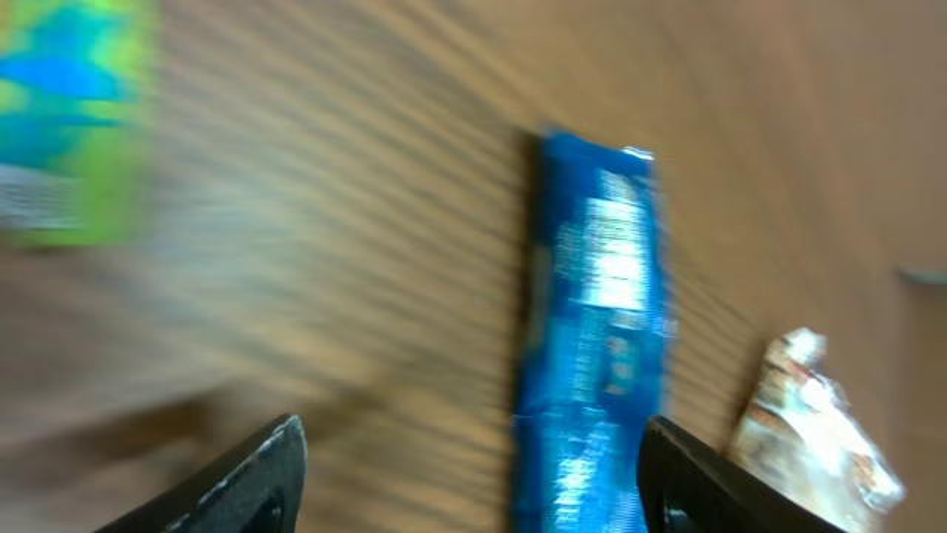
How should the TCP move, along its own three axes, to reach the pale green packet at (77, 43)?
left: 2.7 in, up: 2.8 in, forward: 0.8 in
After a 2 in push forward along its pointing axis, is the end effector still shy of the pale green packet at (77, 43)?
no
